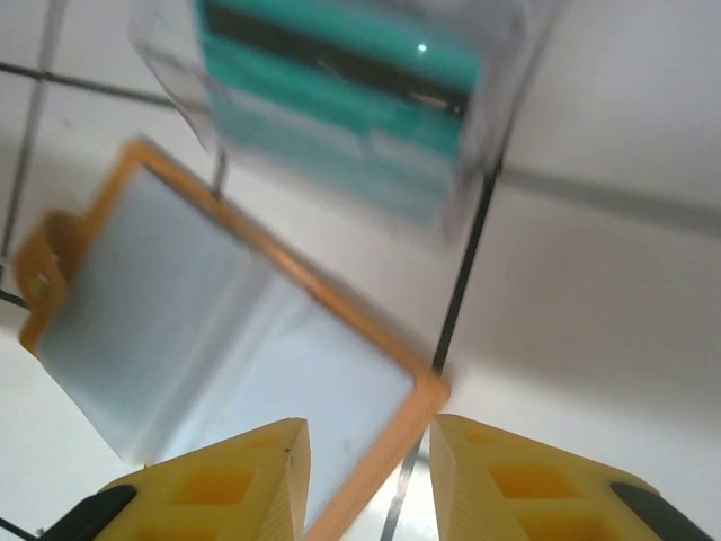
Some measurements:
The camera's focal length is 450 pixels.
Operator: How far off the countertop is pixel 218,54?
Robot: about 31 mm
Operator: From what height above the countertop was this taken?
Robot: about 153 mm
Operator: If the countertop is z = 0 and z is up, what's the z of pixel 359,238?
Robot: about 0 mm
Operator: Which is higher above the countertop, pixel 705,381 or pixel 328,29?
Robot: pixel 328,29
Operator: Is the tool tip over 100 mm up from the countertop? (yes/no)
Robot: no
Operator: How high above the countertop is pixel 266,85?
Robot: about 28 mm
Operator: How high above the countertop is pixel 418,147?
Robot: about 28 mm
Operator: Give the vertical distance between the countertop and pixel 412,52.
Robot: about 46 mm
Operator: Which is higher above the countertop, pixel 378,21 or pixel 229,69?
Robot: pixel 378,21
